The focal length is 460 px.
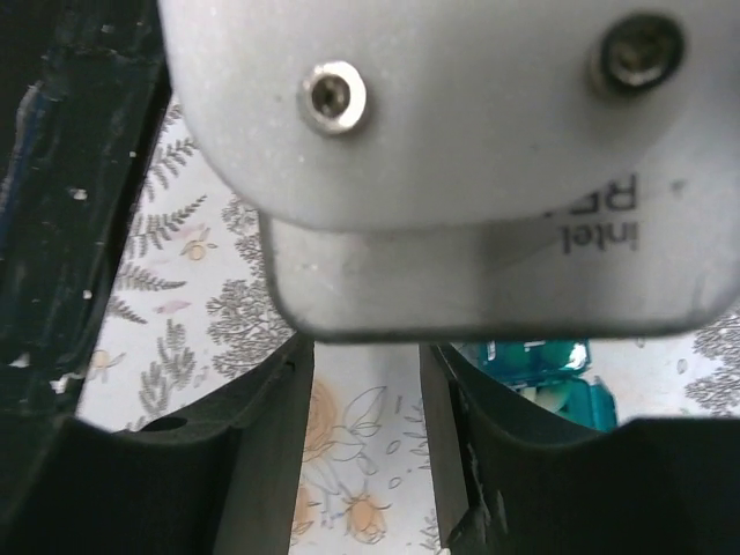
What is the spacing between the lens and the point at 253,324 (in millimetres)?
213

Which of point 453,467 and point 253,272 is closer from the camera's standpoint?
point 453,467

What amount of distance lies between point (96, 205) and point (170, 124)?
0.06m

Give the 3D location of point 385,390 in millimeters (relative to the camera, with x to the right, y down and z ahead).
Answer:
(7, 48, 202)

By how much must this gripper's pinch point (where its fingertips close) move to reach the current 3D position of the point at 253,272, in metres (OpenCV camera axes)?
(-0.054, -0.024, 0.065)

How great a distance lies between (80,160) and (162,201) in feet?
0.18

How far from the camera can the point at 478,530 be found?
0.225 ft

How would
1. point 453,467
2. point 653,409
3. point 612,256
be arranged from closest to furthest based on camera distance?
point 612,256
point 453,467
point 653,409

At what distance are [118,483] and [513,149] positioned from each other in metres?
0.04

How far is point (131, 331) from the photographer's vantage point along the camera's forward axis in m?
0.22

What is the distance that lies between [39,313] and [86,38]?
147 mm

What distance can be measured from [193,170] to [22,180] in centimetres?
9.9

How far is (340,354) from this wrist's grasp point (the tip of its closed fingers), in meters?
0.06

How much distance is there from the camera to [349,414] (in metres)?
0.20

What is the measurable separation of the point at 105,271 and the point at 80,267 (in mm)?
15

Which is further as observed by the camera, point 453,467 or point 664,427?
point 453,467

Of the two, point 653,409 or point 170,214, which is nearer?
point 653,409

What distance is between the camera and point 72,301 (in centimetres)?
23.2

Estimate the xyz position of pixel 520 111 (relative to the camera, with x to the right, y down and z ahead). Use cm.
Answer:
(1.0, -1.1, 2.9)

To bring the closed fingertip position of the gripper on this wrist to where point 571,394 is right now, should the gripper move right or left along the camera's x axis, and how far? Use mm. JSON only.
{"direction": "right", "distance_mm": 76}

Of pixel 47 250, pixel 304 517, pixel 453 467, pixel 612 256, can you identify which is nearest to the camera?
pixel 612 256

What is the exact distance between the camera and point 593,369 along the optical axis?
18.9cm

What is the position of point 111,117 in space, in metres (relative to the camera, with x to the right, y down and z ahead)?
(-0.135, -0.086, 0.234)

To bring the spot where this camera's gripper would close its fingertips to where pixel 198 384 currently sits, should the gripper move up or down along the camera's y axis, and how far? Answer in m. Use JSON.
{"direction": "down", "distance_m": 0.029}

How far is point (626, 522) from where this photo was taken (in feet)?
0.11

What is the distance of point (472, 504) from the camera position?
7.0cm

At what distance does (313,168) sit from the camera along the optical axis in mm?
35
